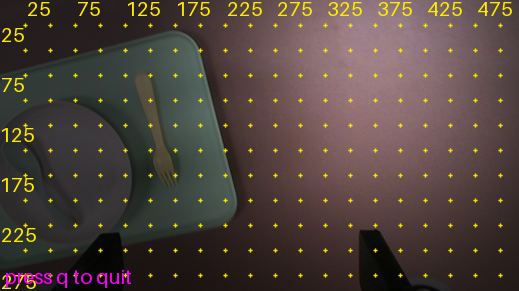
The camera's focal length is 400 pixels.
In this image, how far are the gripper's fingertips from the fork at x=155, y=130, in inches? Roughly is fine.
16
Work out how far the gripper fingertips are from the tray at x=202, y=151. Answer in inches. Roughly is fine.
15
